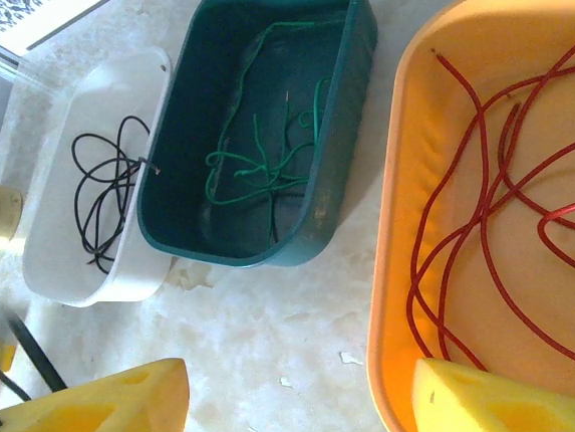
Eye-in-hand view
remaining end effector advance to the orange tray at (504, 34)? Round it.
Approximately 18cm.

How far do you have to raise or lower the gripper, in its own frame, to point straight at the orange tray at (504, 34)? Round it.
It's 8cm up.

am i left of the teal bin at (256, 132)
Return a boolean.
false

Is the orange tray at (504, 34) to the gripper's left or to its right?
Right, that's it.

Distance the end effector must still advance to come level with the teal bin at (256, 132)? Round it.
Approx. 28cm.

